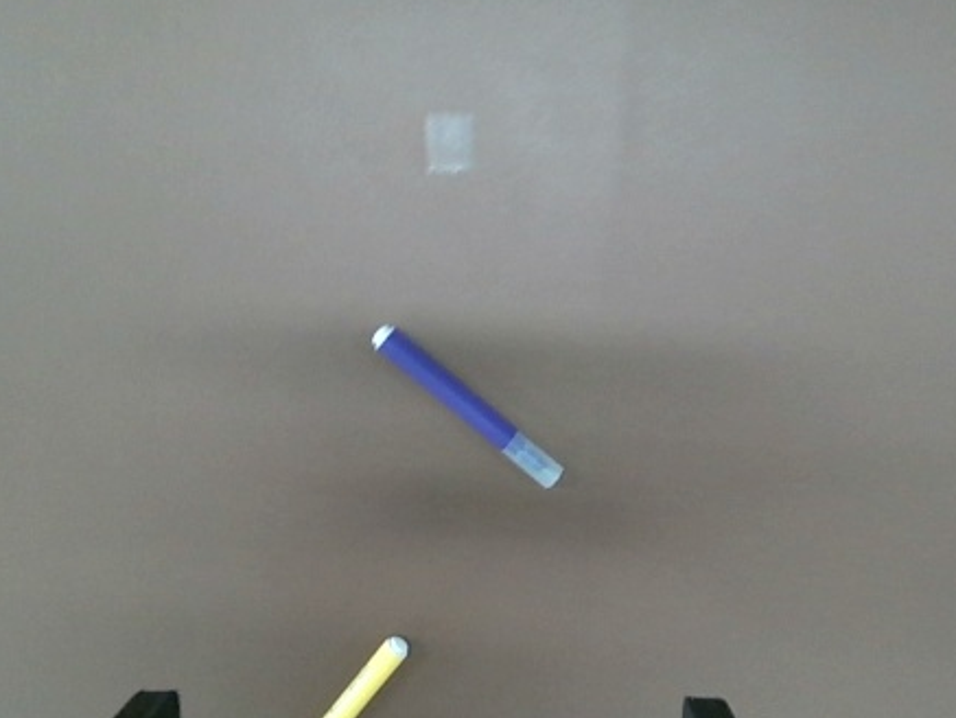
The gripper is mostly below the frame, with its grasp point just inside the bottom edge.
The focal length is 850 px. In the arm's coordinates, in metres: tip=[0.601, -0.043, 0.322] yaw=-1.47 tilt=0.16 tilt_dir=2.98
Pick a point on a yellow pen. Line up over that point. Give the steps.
Yellow pen: pixel (386, 659)
Where the gripper would land: (494, 363)
Error right in the picture ≈ -0.069 m
Error up in the picture ≈ -0.183 m
Picture right, in the arm's axes = (cos(yaw), sin(yaw)) = (cos(-1.47), sin(-1.47)) = (0.101, -0.995)
Picture up, in the arm's axes = (-sin(yaw), cos(yaw)) = (0.995, 0.101)
Move = error right × picture right + error up × picture up = -0.069 × (0.101, -0.995) + (-0.183) × (0.995, 0.101) = (-0.189, 0.050) m
Goal = tip + move = (0.601, -0.043) + (-0.189, 0.050) = (0.412, 0.007) m
Length of the move = √((-0.189)² + 0.050²) = 0.196 m
Lined up before moving (within 0.02 m)? 0.196 ≥ 0.02, so no
